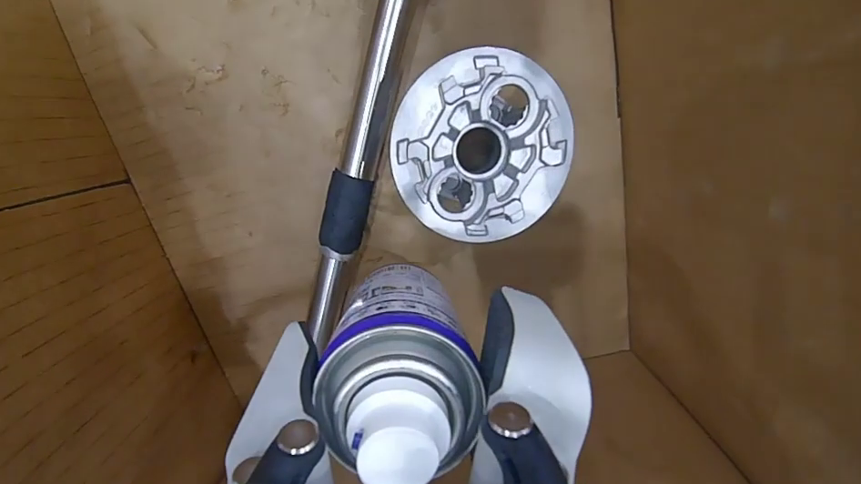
Looking at the round machined metal disc at pixel (484, 136), how wide is it (centimeters)? Round it. Digits only. Answer: 6
Which would the camera see as farther away: the round machined metal disc at pixel (484, 136) or the spray can? Answer: round machined metal disc
how far away is the round machined metal disc at pixel (484, 136) from the spray can at pixel (399, 394)
[centimeters] Round it. Digits only. Answer: 9
